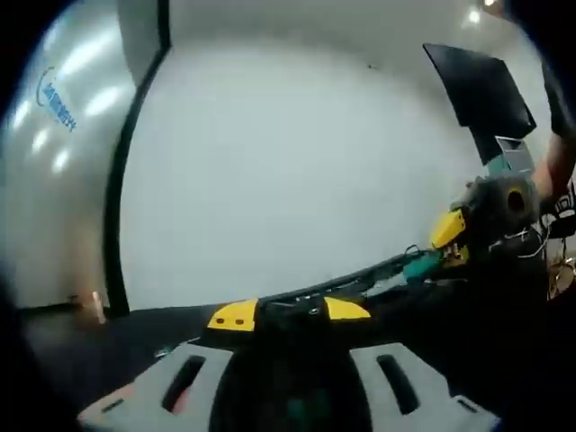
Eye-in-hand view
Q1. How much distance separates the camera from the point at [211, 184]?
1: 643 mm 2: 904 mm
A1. 1

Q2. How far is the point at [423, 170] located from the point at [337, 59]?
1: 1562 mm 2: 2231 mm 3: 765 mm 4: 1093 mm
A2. 4

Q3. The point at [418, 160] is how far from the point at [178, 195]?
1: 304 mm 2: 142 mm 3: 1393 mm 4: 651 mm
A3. 3

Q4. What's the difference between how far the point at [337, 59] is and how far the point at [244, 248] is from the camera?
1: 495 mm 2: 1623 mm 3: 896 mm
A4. 1

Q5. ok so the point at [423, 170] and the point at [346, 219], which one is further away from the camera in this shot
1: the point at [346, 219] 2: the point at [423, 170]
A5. 2

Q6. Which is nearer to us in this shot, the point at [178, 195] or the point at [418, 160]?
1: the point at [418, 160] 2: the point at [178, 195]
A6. 2

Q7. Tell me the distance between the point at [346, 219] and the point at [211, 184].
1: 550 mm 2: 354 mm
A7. 1

